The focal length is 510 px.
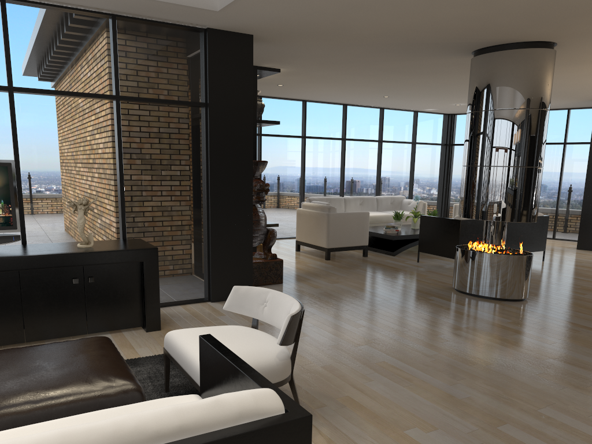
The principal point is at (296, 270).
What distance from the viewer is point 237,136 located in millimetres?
5261

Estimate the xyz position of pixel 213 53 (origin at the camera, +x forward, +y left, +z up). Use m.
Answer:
(4.98, 0.81, 2.12)

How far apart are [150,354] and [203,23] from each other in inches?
122

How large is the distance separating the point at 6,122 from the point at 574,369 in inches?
195

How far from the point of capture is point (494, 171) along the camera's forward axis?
5561 mm

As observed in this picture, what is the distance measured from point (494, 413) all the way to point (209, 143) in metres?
3.61

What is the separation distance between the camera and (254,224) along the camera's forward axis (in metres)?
6.18

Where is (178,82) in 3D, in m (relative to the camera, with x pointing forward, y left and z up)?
(4.96, 1.14, 1.83)

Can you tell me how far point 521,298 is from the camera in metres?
5.72

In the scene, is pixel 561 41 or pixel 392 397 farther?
pixel 561 41

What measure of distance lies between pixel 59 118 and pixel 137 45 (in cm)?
99

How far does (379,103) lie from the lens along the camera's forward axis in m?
10.4

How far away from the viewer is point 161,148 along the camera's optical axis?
4993mm

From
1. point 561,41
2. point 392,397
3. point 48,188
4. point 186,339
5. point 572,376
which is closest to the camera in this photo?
point 186,339

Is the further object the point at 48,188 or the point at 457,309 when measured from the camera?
the point at 457,309

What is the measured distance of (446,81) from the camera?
25.0 feet

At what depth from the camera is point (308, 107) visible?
10189 millimetres

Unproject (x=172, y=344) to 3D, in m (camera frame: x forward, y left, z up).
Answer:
(3.03, 0.73, -0.44)

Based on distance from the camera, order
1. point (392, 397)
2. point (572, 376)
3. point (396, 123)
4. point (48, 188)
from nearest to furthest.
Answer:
point (392, 397) < point (572, 376) < point (48, 188) < point (396, 123)

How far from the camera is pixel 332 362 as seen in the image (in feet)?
12.6

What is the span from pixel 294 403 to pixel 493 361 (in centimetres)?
288

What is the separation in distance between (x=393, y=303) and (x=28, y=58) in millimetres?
4145

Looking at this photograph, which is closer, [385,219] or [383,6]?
[383,6]
